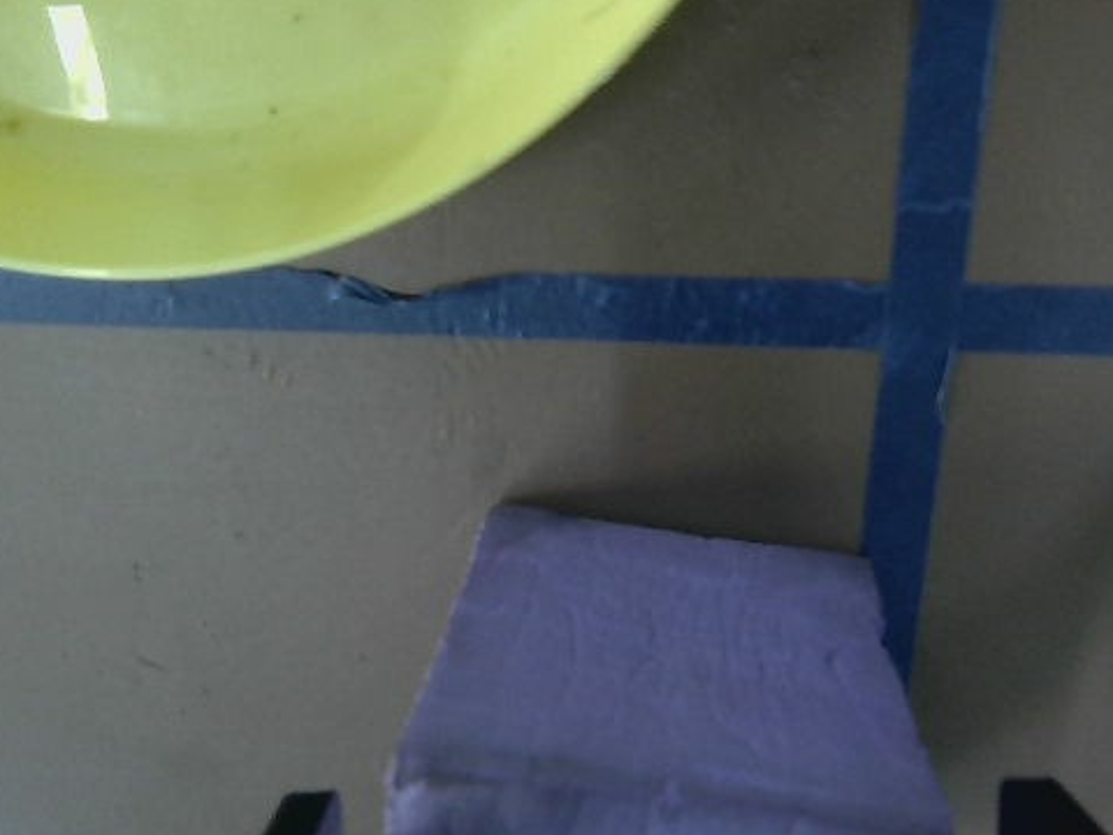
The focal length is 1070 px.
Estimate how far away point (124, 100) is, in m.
0.145
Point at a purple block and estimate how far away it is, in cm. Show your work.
Location: (662, 768)
Edge pixels: (404, 737), (914, 737)
Apparent span = 914 - 404 = 510 px
Physical span ≈ 5.8 cm
Distance from the camera = focal length × physical span / apparent span = 1070 × 5.8 / 510 = 12.2 cm
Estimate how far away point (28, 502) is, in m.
0.176
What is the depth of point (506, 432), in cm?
16.1
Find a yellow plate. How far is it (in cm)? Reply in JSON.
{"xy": [121, 63], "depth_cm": 14.3}
